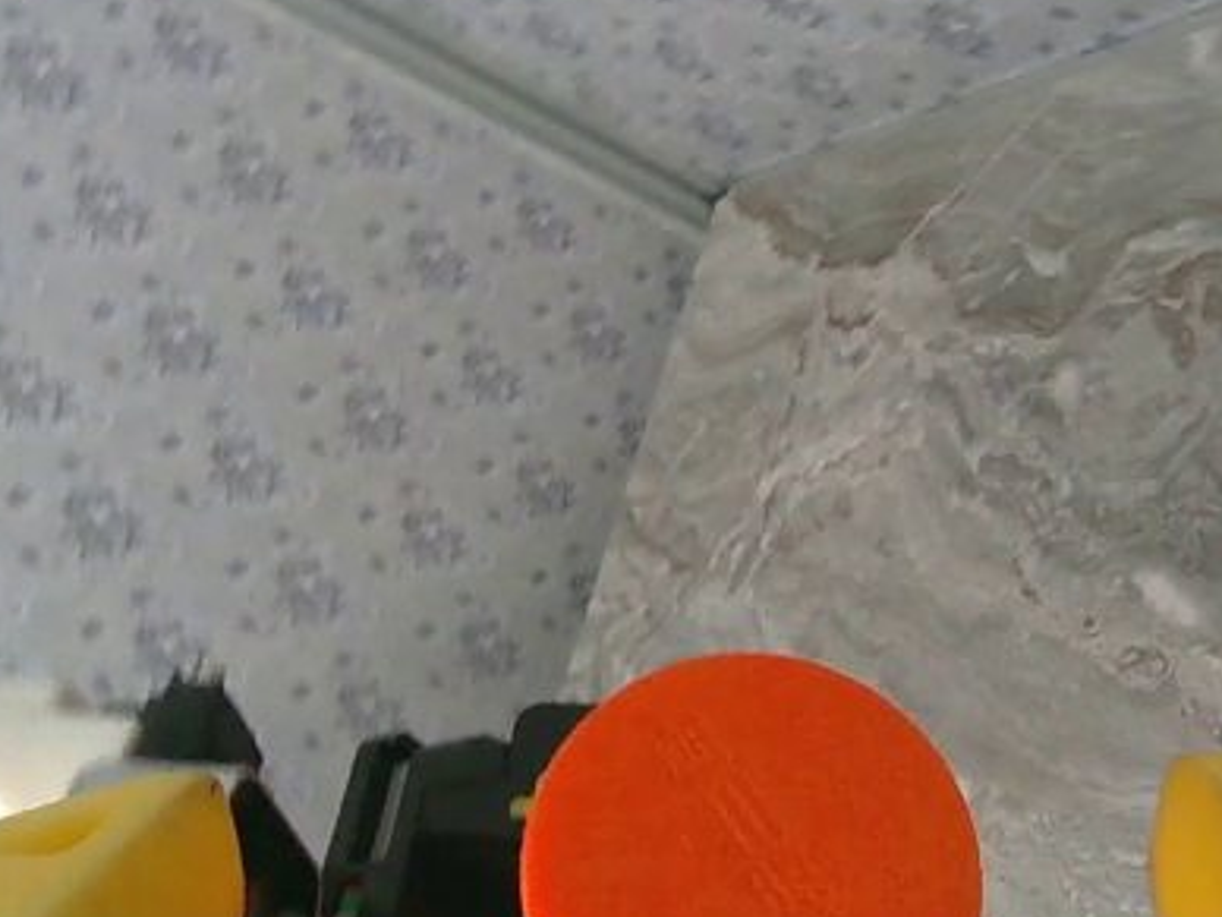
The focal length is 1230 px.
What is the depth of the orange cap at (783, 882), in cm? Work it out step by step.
Real size: about 2.9 cm
Endpoints: (521, 882), (981, 882)
Size in the image = 981 - 521 = 460 px
Distance from the camera = focal length * real size / size in the image = 1230 * 2.9 / 460 = 7.8 cm
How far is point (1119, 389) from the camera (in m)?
0.497
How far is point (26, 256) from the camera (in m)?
0.710
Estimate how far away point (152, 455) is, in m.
0.736
